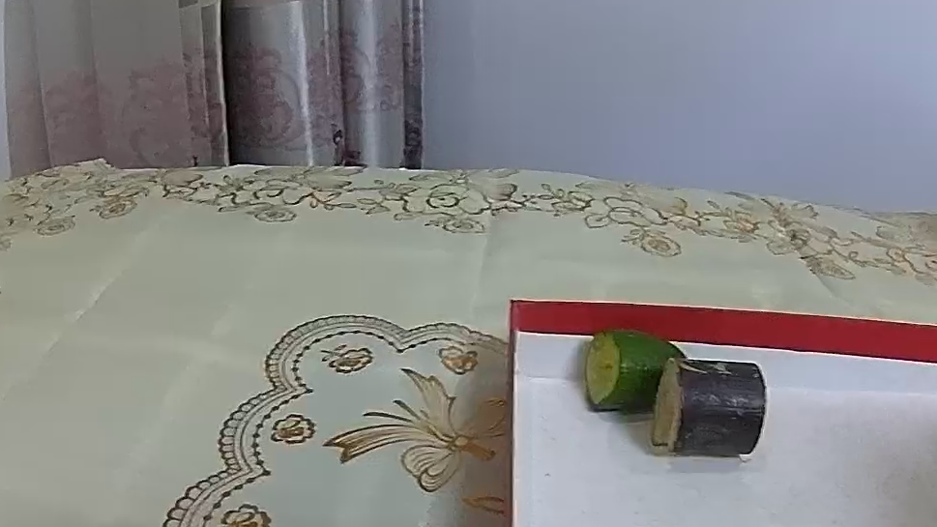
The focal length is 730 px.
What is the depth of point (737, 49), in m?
0.925
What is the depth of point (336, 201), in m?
0.470
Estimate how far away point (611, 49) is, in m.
1.025
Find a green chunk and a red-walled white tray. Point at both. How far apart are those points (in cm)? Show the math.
Green chunk: pixel (622, 369), depth ≈ 26.6 cm
Red-walled white tray: pixel (895, 466), depth ≈ 24.8 cm
Gap in the image plane ≈ 12.2 cm
Depth gap = 26.6 − 24.8 = 1.8 cm
Total distance = √(gap in the image plane² + depth gap²) = √(12.2² + 1.8²) = 12.3 cm
